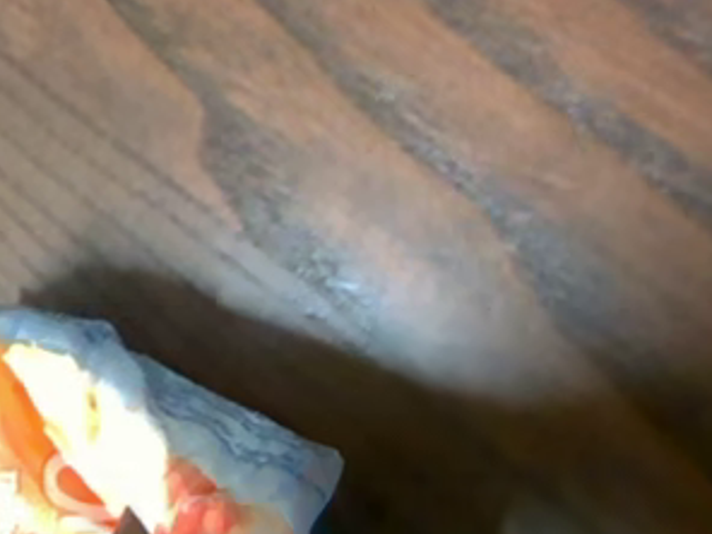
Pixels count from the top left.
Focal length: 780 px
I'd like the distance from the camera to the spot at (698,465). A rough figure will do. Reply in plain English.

The spot at (698,465) lies at roughly 0.09 m from the camera.

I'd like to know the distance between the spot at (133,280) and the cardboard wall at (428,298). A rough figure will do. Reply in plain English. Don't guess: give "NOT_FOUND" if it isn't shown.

NOT_FOUND

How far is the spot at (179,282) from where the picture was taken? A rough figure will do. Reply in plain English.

The spot at (179,282) has a depth from the camera of 0.11 m.

